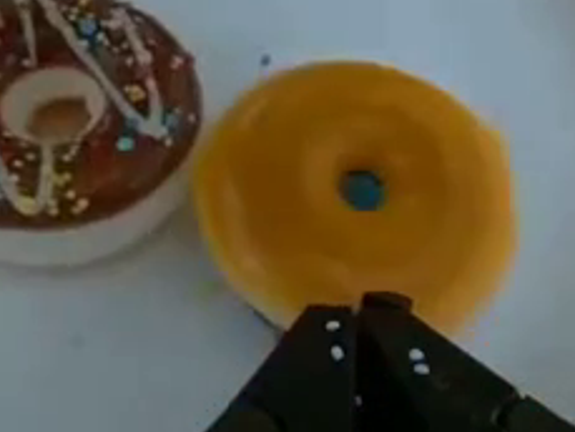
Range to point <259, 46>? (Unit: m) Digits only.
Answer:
0.158
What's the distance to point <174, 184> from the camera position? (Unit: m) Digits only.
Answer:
0.127
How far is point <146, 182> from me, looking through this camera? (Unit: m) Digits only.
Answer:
0.121
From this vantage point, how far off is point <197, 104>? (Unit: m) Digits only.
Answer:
0.130
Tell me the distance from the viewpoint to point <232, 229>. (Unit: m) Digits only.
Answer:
0.121
